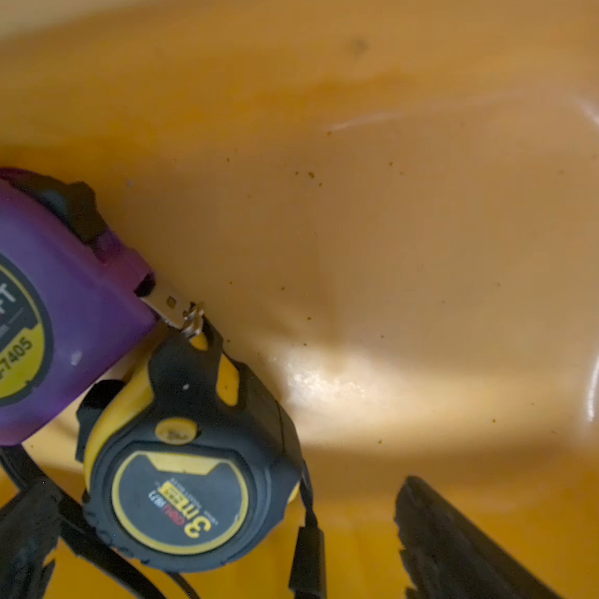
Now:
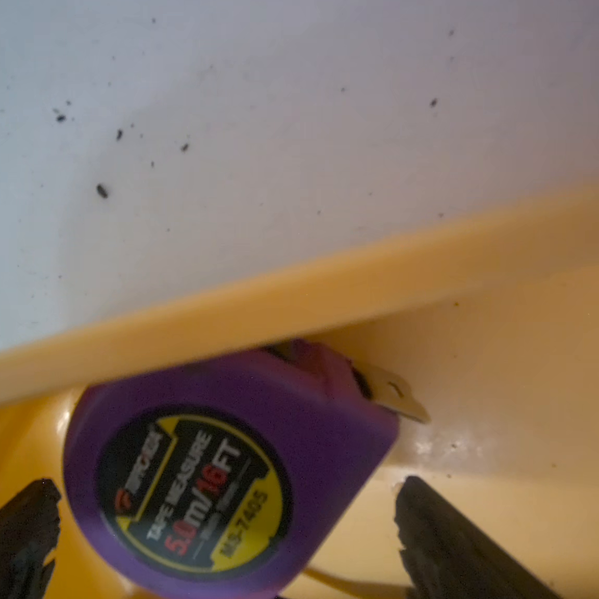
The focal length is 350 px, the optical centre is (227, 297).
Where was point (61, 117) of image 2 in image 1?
out of view
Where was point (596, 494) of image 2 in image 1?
[419, 346]
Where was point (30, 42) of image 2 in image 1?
out of view
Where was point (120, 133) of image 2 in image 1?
out of view
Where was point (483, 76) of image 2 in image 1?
out of view
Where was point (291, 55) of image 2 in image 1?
out of view
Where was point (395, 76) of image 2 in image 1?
out of view
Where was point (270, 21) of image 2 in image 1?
out of view
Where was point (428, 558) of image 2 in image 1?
on the gripper
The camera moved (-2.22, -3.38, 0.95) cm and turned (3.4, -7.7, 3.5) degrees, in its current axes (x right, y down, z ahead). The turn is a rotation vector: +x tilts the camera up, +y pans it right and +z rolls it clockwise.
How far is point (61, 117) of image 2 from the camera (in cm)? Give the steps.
Match in image 1: out of view, so can't triangulate
Depth by eye ≈ 9.7 cm
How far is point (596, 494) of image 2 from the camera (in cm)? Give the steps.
Match in image 1: (419, 346)
Lens distortion: small, but non-square pixels can throw off triangulation
Depth by eye ≈ 9.7 cm
